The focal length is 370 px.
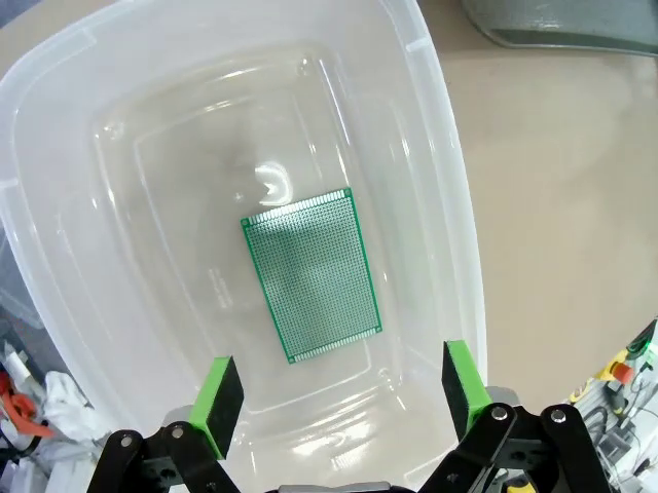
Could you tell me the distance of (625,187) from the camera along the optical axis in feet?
1.146

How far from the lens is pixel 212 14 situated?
20.6cm

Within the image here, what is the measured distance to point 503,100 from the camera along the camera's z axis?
27.8 cm

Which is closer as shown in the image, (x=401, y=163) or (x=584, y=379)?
(x=401, y=163)

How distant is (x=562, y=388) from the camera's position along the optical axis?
41.3 cm

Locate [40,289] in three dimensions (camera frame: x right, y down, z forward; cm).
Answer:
(-20.8, 2.7, 21.1)

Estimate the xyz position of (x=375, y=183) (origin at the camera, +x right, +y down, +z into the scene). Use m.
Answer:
(0.034, -0.050, 0.269)

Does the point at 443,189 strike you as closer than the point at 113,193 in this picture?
Yes

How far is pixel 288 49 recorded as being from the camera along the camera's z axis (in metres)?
0.226

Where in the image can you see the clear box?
[452, 204]

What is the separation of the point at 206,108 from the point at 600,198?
40.7 centimetres

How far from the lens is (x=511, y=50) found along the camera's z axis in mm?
268

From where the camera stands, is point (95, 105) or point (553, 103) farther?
point (553, 103)

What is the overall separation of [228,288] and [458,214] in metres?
0.165

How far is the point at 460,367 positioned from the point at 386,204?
0.173 m

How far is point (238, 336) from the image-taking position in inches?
10.70

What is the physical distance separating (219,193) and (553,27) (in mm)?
348

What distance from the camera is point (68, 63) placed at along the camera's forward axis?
18.7cm
